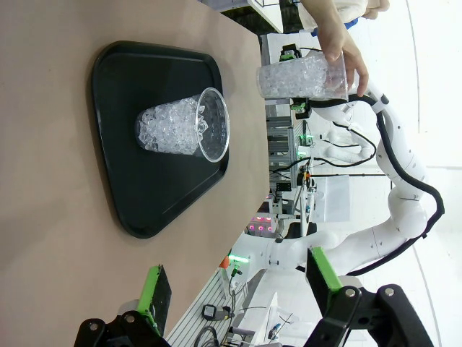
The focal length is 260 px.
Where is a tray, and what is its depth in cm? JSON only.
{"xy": [137, 76], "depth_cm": 32.8}
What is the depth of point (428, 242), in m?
2.77
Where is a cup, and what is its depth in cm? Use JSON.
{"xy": [190, 126], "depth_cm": 29.1}
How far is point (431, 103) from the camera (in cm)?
306.3
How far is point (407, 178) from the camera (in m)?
0.54
